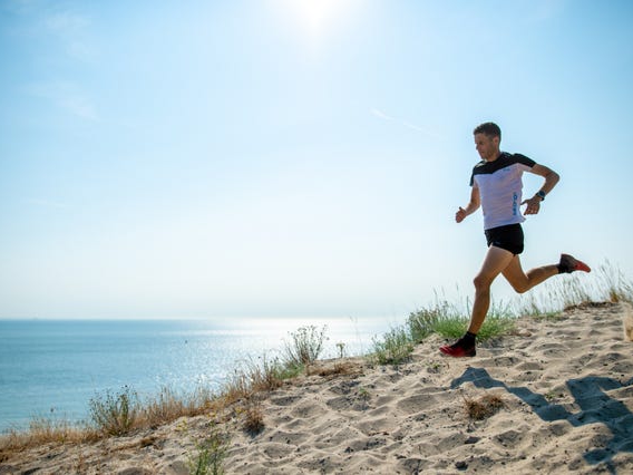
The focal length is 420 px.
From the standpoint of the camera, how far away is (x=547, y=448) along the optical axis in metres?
2.88

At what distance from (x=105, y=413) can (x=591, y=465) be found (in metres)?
5.40

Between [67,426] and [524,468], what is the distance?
6.52m

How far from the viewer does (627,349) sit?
14.4ft

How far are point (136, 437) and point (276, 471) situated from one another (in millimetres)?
2461

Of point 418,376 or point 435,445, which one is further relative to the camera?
point 418,376

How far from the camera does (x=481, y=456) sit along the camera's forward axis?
117 inches

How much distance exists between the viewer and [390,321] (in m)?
7.52

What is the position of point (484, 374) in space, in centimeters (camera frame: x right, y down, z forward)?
(176, 144, 443)

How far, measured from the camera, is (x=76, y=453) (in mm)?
4785

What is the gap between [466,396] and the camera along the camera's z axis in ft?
13.1

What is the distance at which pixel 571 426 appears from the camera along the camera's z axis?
122 inches

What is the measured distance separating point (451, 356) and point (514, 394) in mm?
1054

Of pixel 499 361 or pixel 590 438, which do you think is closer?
pixel 590 438

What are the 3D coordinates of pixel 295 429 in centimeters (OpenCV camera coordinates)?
(-20, 189, 412)

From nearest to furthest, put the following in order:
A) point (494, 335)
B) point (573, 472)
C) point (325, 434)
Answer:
1. point (573, 472)
2. point (325, 434)
3. point (494, 335)

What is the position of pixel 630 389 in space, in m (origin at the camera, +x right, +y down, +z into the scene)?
(2.59, 1.26, 3.48)

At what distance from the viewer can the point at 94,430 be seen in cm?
551

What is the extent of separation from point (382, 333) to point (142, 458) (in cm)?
392

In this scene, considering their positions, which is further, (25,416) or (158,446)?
(25,416)

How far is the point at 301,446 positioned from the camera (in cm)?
375

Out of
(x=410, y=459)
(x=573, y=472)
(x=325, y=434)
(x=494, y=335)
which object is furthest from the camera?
(x=494, y=335)

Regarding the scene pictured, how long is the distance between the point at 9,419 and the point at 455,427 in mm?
21011
